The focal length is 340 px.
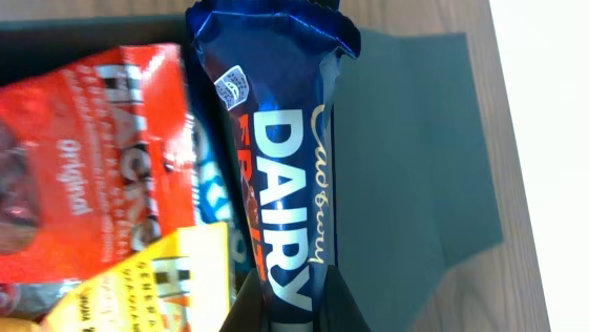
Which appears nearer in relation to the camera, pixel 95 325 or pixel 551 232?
pixel 95 325

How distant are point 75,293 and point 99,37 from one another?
0.104 meters

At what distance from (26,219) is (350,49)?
0.126 metres

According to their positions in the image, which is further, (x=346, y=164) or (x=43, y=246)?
(x=346, y=164)

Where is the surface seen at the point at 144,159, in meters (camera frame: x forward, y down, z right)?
(0.158, -0.003, -0.070)

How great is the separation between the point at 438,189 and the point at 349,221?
3.70 inches

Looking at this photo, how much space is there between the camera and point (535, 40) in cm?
32.5

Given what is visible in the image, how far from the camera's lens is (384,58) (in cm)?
27.6

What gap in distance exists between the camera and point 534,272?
350 mm

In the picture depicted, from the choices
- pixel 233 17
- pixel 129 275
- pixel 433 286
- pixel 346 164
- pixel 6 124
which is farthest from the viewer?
pixel 433 286

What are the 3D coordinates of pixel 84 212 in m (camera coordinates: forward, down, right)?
(0.134, 0.019, -0.084)

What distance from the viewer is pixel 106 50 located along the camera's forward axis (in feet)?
0.483

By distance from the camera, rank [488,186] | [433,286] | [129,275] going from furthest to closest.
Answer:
1. [488,186]
2. [433,286]
3. [129,275]

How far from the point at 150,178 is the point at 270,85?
0.115m

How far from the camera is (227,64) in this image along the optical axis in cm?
6.8

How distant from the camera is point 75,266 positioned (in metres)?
0.137

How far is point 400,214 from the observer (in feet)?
0.912

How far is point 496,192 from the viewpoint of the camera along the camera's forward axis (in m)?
0.329

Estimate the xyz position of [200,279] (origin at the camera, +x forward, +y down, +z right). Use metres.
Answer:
(0.156, 0.053, -0.044)

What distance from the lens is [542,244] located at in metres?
0.351

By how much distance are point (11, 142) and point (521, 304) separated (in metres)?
0.421

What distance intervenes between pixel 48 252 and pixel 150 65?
3.49 inches

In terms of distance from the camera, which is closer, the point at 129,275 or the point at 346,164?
the point at 129,275
